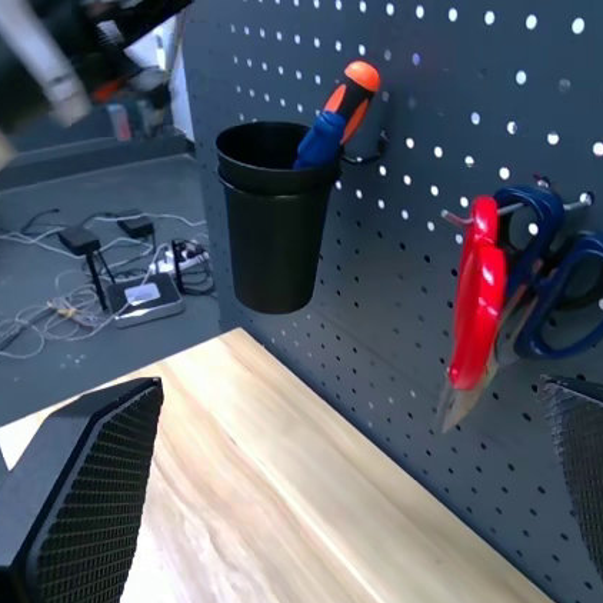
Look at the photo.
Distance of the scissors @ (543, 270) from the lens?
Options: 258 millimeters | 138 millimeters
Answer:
258 millimeters
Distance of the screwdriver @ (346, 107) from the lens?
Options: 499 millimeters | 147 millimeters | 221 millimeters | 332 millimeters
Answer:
332 millimeters
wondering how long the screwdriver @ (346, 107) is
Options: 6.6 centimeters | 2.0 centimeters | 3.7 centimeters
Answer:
6.6 centimeters
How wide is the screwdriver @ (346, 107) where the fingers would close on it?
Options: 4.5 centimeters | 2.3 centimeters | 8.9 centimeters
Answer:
2.3 centimeters
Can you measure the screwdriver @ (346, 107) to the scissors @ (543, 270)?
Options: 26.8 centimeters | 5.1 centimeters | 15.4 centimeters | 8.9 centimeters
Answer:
15.4 centimeters
